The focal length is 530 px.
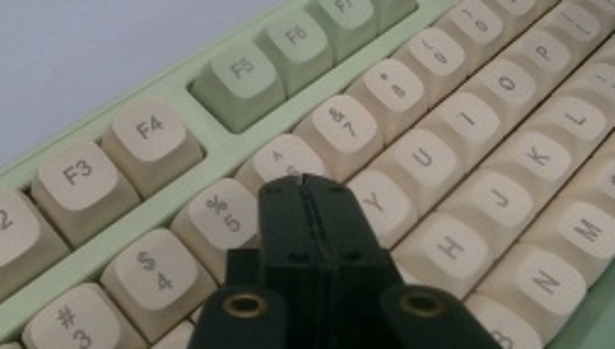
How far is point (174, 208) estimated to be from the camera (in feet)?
0.383

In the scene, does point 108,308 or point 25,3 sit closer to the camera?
point 108,308

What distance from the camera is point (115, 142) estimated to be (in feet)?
0.372

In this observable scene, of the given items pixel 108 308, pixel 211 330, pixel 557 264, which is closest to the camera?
pixel 211 330

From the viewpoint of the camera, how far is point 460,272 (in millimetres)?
118

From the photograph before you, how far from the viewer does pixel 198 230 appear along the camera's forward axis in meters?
0.109

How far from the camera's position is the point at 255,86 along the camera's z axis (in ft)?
0.427

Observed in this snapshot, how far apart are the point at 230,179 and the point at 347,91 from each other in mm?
42

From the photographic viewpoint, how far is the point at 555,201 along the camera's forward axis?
0.139 meters

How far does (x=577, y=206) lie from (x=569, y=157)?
1.4 cm

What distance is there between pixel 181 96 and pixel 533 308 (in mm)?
94

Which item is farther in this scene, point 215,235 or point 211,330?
point 215,235

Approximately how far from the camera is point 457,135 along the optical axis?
13.9 cm

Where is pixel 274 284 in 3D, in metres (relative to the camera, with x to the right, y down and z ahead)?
(-0.005, 0.015, 0.073)

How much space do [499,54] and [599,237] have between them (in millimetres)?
59

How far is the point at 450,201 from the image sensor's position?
0.431 feet

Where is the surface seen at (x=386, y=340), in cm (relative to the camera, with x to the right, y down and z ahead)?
(1.0, 2.0, 6.6)

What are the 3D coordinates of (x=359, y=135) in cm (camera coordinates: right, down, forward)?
(1.2, -0.9, 13.0)

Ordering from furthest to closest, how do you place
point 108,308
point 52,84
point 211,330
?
point 52,84
point 108,308
point 211,330

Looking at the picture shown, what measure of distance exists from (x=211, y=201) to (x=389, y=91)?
56mm

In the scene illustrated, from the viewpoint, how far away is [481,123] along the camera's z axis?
14.2cm

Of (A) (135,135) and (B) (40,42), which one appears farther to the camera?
(B) (40,42)

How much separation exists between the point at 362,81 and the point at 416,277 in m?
0.052
